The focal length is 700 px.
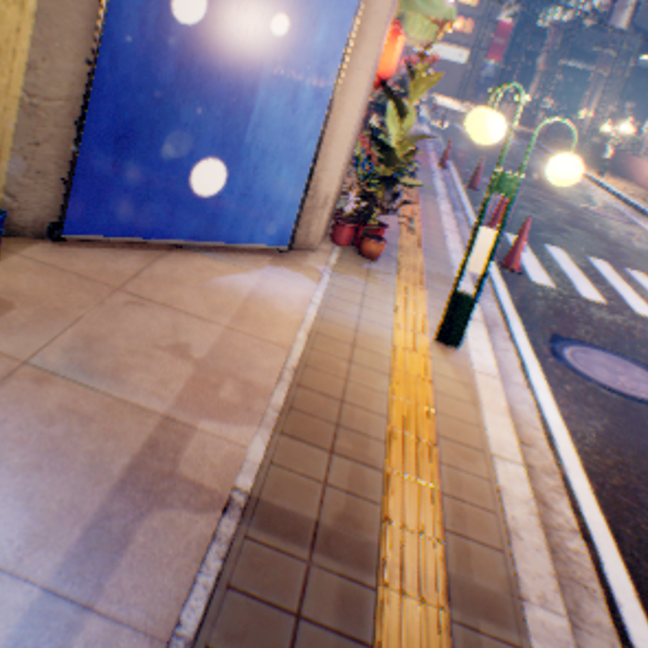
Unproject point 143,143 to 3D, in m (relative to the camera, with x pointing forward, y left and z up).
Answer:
(6.14, 1.66, 1.66)

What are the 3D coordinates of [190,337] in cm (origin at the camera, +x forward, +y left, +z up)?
(537, 104, -8)

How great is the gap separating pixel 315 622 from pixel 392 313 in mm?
4205

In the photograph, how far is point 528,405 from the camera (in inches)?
265

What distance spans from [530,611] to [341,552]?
946 mm

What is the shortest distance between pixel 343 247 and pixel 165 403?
486cm

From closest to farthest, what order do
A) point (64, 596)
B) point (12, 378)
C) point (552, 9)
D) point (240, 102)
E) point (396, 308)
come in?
point (64, 596), point (12, 378), point (240, 102), point (396, 308), point (552, 9)

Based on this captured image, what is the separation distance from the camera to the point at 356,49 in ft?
24.1

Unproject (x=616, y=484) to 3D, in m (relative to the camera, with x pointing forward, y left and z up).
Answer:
(5.92, -2.12, -1.12)

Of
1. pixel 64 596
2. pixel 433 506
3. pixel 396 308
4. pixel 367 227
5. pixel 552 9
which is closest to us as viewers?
pixel 64 596

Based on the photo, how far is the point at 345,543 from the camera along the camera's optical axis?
152 inches

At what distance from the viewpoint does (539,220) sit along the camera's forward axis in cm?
1633

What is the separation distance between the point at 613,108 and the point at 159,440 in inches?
1691

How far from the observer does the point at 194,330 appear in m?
5.50

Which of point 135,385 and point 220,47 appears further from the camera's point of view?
point 220,47

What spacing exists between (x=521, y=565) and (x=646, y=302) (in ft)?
28.7

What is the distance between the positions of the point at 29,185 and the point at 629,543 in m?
5.28

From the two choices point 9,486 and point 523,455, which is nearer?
point 9,486

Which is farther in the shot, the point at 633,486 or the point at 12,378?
the point at 633,486

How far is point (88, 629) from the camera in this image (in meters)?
2.88

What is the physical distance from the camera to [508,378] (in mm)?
7143

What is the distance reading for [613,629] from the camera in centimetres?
436

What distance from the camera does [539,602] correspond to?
13.1 ft
